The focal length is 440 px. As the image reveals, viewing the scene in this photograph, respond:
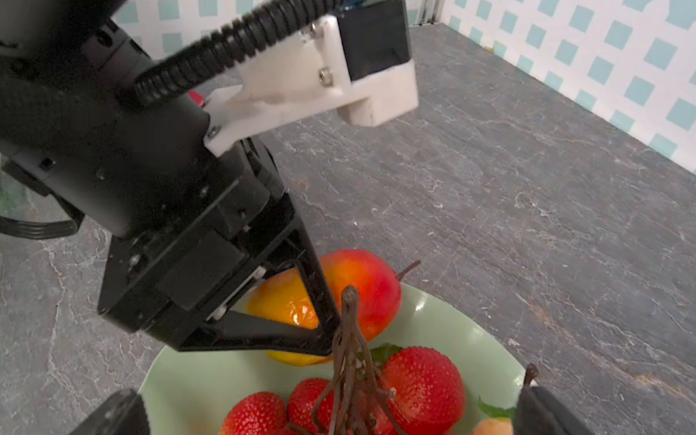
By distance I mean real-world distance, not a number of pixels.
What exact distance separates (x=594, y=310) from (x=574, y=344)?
44 mm

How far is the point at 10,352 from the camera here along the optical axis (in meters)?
0.29

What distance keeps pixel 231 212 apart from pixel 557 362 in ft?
0.97

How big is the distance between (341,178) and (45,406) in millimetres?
297

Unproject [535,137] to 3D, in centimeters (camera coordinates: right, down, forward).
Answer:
(24.0, -9.9, 56.3)

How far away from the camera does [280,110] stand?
166 mm

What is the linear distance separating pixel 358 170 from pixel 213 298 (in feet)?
1.07

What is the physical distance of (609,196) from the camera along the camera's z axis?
49.6 cm

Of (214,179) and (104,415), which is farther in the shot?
(214,179)

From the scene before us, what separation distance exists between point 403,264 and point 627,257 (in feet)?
0.72

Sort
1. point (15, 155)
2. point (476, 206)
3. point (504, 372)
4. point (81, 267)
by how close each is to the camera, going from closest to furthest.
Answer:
point (15, 155)
point (504, 372)
point (81, 267)
point (476, 206)

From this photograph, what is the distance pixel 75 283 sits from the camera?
33.1cm

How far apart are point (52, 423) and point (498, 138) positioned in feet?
1.66

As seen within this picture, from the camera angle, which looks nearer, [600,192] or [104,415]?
[104,415]

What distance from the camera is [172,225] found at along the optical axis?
14.8 cm

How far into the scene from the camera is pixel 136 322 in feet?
0.48

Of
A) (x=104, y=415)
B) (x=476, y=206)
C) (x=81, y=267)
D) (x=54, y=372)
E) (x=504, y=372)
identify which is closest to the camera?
(x=104, y=415)

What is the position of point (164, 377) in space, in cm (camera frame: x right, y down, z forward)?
(-9.6, 7.7, 23.3)

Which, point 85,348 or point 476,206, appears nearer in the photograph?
point 85,348

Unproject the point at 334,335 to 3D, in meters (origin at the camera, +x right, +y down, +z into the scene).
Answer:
(-0.007, 0.049, 0.205)

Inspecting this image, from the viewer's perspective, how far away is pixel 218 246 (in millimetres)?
147

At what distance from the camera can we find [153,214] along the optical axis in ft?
0.51

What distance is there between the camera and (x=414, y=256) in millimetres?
395
